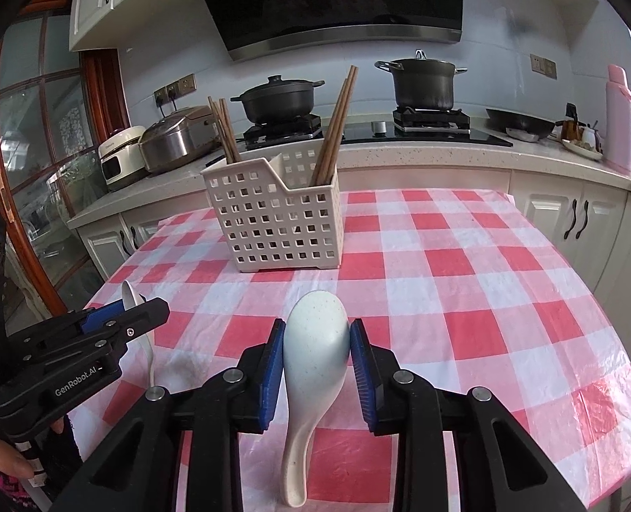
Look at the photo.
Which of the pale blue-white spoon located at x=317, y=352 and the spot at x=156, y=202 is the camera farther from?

the spot at x=156, y=202

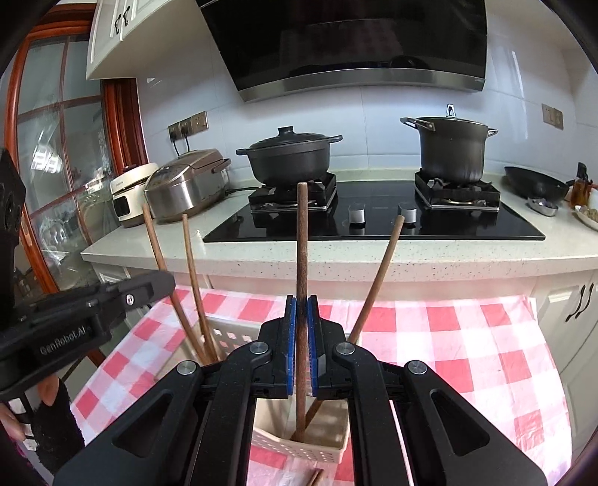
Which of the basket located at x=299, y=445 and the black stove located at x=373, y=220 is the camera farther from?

the black stove

